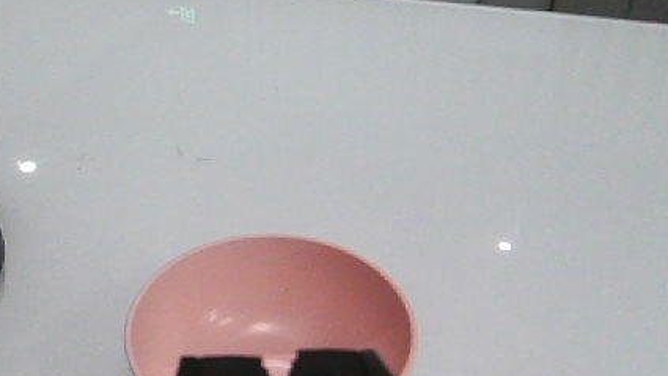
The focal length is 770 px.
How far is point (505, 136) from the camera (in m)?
0.616
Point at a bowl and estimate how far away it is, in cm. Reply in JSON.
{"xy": [267, 298], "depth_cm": 40.5}
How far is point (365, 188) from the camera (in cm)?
55.5
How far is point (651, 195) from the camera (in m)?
0.546
